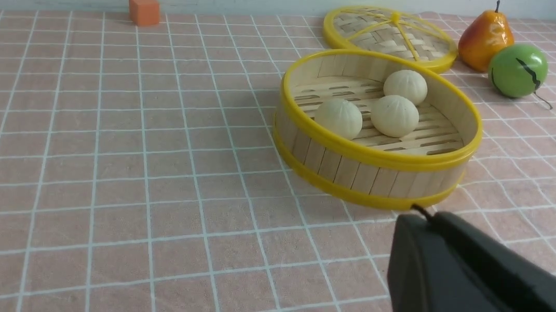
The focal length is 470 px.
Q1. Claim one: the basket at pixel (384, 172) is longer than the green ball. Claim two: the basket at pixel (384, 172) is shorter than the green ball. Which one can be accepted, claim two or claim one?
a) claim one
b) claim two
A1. a

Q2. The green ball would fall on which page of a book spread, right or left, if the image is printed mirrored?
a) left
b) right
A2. a

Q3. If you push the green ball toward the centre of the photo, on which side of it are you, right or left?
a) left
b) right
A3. b

